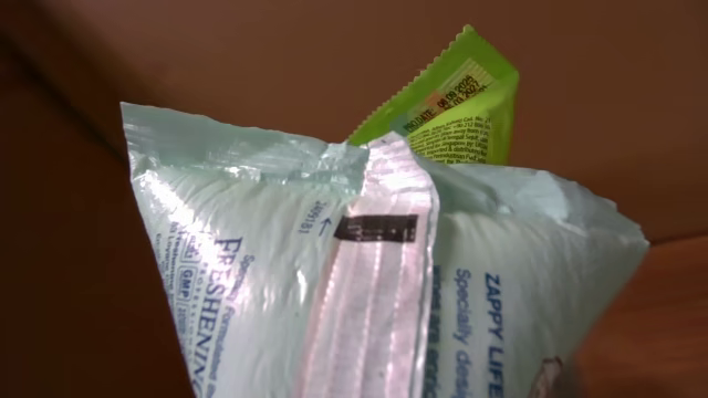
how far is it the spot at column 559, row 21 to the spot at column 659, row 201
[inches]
12.7

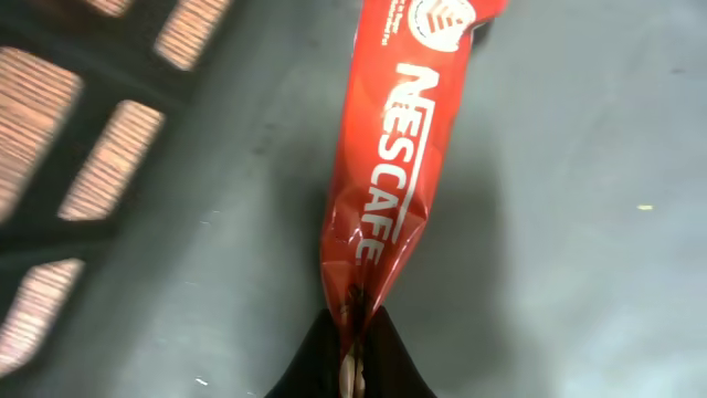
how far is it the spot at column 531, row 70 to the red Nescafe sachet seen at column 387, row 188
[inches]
2.3

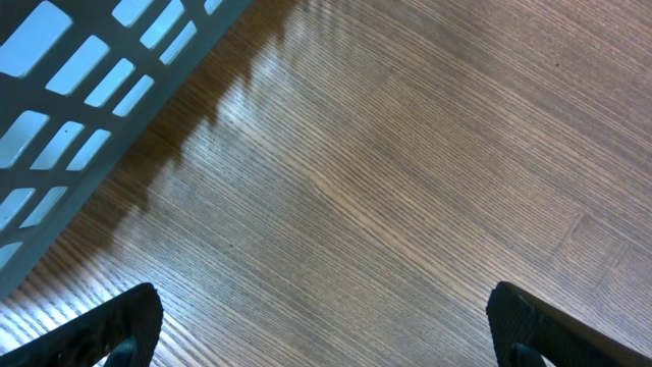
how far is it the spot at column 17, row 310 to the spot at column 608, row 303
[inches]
15.5

